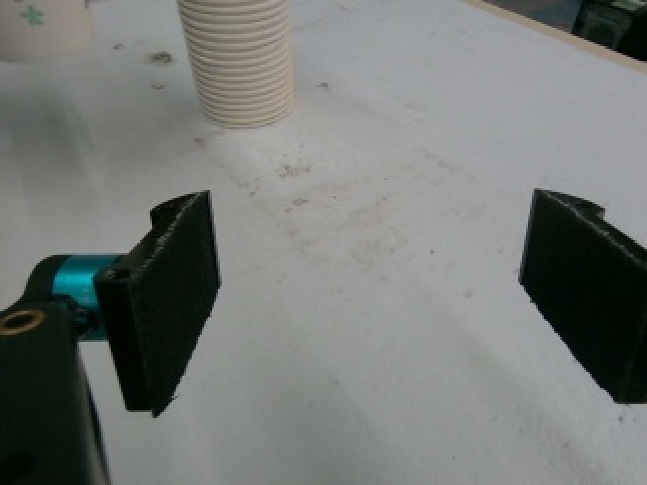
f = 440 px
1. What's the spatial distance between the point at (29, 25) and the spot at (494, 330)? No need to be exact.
25 centimeters
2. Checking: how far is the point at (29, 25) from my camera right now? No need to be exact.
19 centimeters
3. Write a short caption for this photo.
An open black gripper hovers over a stained white table with pale cups.
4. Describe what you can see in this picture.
Two black gripper fingers are held open over a white, stained tabletop, with a stack of pale cups behind them and part of another cup with a green flower-like mark at the upper left.
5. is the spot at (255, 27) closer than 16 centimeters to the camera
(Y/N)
N
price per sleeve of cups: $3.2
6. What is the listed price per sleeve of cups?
The listed price is $3.2 per sleeve.
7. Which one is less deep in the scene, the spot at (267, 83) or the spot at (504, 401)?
the spot at (504, 401)
